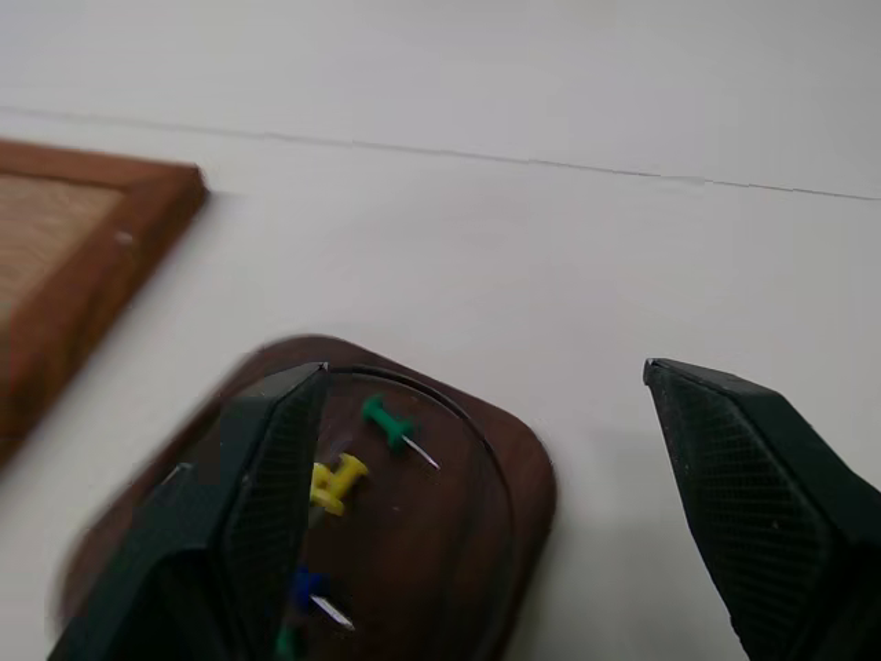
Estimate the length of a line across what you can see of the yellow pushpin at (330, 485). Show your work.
Actual size: about 1.3 cm
Opposite edges: (318, 505), (350, 454)
Size in pixels = sqrt((350 - 318)^2 + (505 - 454)^2) = 60 px
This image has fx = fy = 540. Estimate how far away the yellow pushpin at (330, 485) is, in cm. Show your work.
Distance = focal length * actual size / size in pixels = 540 * 1.3 / 60 = 11.7 cm
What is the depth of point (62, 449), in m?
0.133
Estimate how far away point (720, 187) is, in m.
0.220
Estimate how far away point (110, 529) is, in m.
0.113
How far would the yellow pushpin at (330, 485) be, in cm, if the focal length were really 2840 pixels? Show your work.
Distance = focal length * actual size / size in pixels = 2840 * 1.3 / 60 = 61.5 cm
